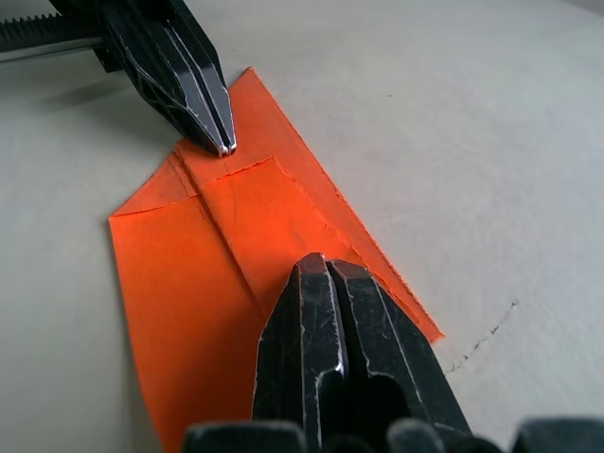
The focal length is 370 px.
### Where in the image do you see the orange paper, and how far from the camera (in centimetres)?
(189,272), 10.4 cm

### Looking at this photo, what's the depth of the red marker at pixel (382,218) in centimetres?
Not found

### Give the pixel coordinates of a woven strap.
Woven strap not visible

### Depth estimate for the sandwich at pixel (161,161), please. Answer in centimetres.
No sandwich in this image

